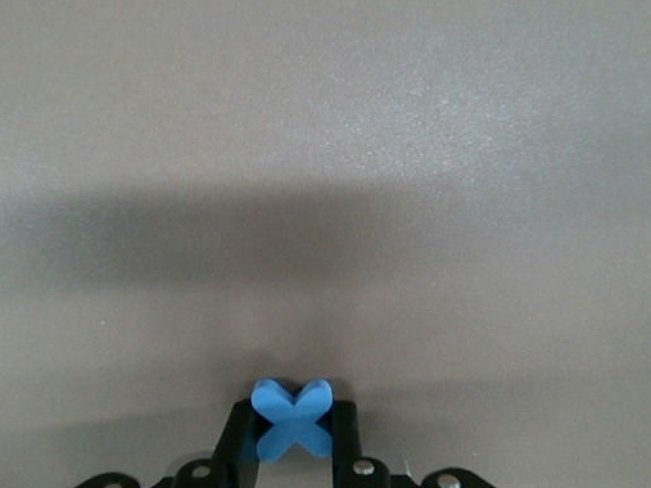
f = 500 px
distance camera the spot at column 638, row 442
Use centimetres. 15.4 centimetres
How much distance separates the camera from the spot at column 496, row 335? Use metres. 0.151 metres
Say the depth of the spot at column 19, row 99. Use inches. 5.6 inches
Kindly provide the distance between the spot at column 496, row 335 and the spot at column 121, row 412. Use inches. 4.7 inches
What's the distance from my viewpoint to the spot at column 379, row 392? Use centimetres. 15.3 centimetres
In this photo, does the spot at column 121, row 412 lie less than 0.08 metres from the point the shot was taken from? no
